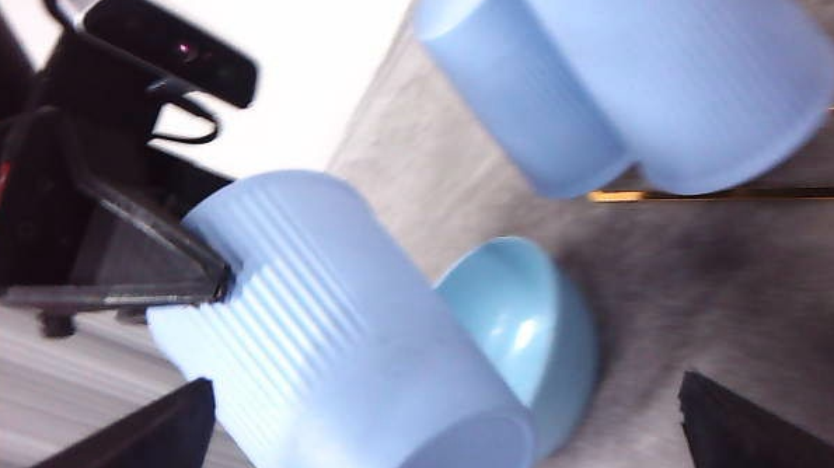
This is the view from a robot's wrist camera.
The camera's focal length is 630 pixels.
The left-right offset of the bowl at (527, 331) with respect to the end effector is 4.3 cm to the right.
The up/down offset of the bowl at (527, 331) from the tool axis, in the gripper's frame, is 9.5 cm down.
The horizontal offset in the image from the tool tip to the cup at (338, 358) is 3.0 cm to the left.
